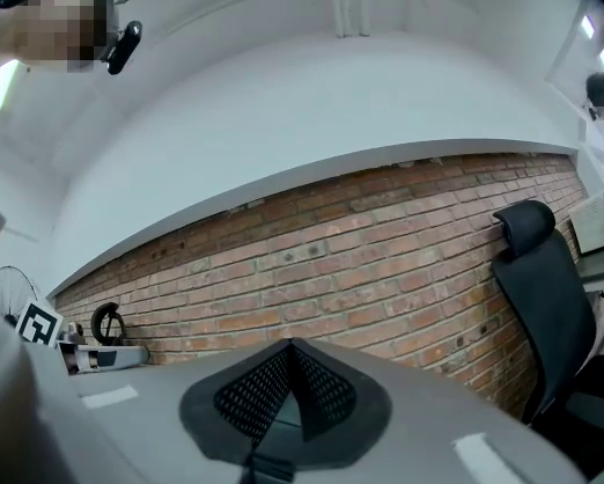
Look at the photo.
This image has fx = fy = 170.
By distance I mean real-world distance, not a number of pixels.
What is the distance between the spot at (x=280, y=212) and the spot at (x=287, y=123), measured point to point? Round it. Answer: 33 cm.
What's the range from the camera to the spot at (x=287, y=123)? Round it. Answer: 57 cm.
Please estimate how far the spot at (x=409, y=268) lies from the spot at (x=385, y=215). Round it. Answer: 19 cm.
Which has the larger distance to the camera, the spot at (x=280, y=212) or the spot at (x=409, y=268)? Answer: The spot at (x=280, y=212).
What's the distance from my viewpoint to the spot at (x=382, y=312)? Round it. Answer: 47 cm.
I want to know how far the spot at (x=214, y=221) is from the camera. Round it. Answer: 66 cm.
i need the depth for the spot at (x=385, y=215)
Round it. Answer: 56 cm.
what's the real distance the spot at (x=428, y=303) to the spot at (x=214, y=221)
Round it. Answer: 81 cm.
